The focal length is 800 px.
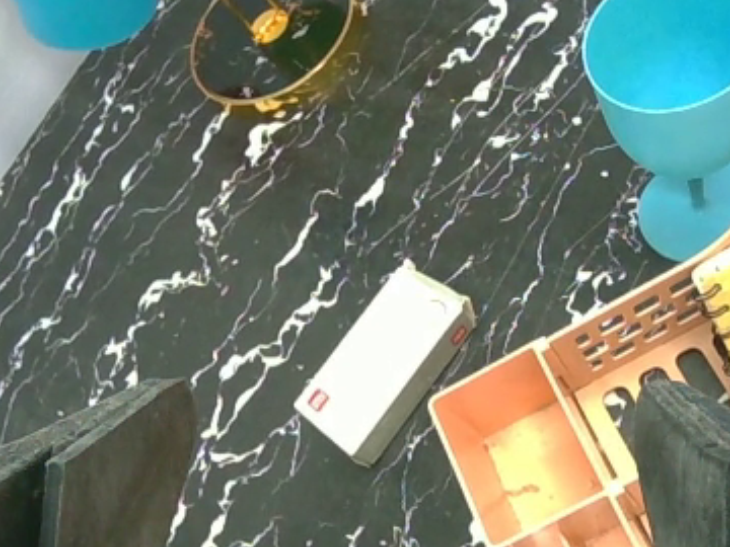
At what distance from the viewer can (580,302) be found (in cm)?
48.6

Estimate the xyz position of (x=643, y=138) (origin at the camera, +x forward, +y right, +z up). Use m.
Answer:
(0.357, 0.128, 0.062)

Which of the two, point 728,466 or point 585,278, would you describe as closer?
point 728,466

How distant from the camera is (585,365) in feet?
1.414

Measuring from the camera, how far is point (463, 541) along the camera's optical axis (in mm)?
456

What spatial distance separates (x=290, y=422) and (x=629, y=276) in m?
0.242

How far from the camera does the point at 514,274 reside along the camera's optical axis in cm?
51.4

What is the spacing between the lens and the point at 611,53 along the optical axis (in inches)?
14.90

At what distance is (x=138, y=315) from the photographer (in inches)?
25.22

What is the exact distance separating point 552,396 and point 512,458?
44 mm

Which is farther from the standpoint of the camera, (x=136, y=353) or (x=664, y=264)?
(x=136, y=353)

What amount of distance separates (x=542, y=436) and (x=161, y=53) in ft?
1.694

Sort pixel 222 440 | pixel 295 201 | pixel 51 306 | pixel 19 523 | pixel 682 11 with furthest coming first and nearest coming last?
1. pixel 51 306
2. pixel 295 201
3. pixel 222 440
4. pixel 682 11
5. pixel 19 523

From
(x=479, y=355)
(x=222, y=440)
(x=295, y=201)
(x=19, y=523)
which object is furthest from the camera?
(x=295, y=201)

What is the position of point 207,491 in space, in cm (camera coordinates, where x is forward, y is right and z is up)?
(54.7, -10.5, -14.8)

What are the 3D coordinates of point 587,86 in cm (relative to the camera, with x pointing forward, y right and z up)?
(55.0, 15.5, 13.1)

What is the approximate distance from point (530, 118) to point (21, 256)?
0.460 meters

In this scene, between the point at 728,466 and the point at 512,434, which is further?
the point at 512,434

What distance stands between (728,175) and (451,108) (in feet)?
0.685

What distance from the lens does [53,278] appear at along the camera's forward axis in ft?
2.298

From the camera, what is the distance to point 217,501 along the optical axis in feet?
1.772

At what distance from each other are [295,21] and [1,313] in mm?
351

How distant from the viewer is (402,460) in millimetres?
494
